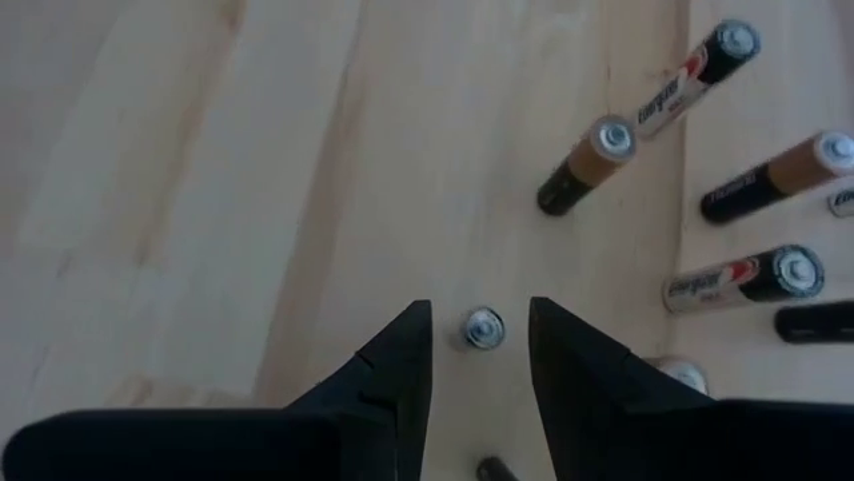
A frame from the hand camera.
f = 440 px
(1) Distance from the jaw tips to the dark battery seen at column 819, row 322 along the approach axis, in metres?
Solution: It's 0.027 metres.
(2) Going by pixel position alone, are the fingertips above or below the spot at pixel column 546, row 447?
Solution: The fingertips appear above the spot at pixel column 546, row 447 in the photo.
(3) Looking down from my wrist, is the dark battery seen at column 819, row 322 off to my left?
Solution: no
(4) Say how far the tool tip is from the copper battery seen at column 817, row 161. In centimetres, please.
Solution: Distance is 10.6 centimetres.
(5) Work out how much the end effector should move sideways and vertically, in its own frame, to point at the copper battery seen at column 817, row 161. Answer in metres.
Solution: You'd move 0.097 metres to the right and 0.035 metres up.
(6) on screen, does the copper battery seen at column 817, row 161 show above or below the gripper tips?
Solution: The copper battery seen at column 817, row 161 appears above the gripper tips in the photo.
